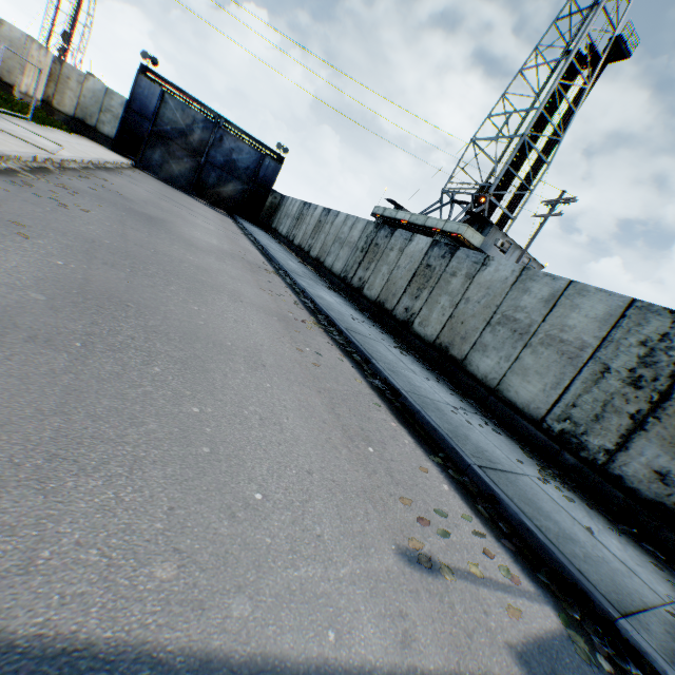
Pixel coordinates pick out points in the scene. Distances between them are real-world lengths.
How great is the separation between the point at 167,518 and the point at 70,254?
443 centimetres

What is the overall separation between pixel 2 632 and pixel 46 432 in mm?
1115

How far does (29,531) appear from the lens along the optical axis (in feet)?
5.24

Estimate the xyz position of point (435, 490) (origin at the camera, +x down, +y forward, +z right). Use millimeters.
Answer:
(1753, 3855, 1114)

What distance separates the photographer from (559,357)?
6926 millimetres

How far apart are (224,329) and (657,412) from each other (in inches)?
276

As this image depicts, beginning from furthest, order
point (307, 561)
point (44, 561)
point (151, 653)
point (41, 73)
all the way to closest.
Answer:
1. point (41, 73)
2. point (307, 561)
3. point (44, 561)
4. point (151, 653)

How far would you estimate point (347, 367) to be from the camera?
21.0 feet

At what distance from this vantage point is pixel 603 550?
13.8ft

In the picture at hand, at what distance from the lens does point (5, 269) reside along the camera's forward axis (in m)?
3.54

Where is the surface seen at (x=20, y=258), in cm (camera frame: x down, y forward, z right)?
(-91, 389, -366)

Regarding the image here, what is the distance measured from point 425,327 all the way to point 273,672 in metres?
9.40

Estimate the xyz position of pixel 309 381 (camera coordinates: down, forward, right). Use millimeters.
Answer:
(635, 4898, -406)

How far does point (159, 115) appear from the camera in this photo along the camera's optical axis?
24.4 meters

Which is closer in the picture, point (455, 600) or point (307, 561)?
point (307, 561)

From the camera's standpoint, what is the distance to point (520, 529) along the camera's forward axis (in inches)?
151

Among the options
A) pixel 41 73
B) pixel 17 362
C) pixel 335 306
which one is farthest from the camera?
pixel 41 73

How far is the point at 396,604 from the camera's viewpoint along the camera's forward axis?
2.24 metres

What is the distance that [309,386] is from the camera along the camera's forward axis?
473cm

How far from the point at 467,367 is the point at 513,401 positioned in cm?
147

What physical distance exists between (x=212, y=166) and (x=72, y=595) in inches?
1208

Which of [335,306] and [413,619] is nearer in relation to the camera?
[413,619]
